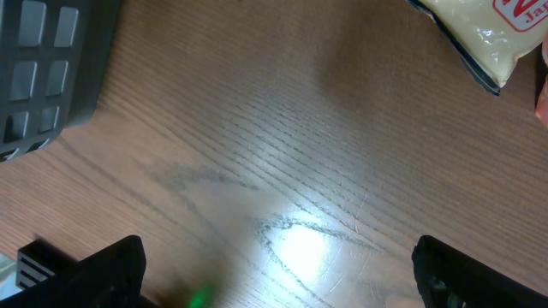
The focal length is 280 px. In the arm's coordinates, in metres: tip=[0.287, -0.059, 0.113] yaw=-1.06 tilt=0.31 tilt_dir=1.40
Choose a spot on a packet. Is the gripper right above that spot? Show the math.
Packet: at (495, 29)
Where the gripper would land: (314, 157)
Error right in the image ≈ 0.087 m
Error up in the image ≈ 0.082 m
Image right, in the arm's axes = (cos(yaw), sin(yaw)) = (cos(-1.06), sin(-1.06)) = (0.489, -0.872)
Image up, in the arm's axes = (-sin(yaw), cos(yaw)) = (0.872, 0.489)
Move = error right * image right + error up * image up = 0.087 * (0.489, -0.872) + 0.082 * (0.872, 0.489) = (0.114, -0.036) m
New position = tip + move = (0.287, -0.059) + (0.114, -0.036) = (0.401, -0.095) m
Length of the move = sqrt(0.114^2 + (-0.036)^2) = 0.120 m
Lined up (within 0.02 m)? 0.120 >= 0.02, so no
